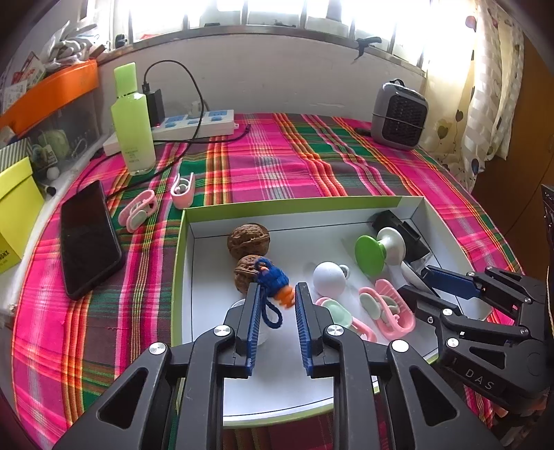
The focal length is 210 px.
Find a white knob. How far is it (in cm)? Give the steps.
Position in the image: (329, 277)
Edges: (312, 274), (346, 284)
Size in the image = sqrt((346 - 312)^2 + (284 - 274)^2) = 35 px
Actual size: about 2.5 cm
Depth = focal length * actual size / size in the image = 210 * 2.5 / 35 = 15.0 cm
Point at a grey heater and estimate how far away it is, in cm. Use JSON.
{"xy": [398, 114], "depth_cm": 30.9}
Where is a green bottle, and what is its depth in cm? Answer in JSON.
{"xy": [133, 121], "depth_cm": 19.1}
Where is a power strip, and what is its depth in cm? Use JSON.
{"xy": [194, 125], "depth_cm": 29.9}
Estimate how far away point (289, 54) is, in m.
0.38
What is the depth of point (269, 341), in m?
0.13
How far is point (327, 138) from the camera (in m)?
0.35
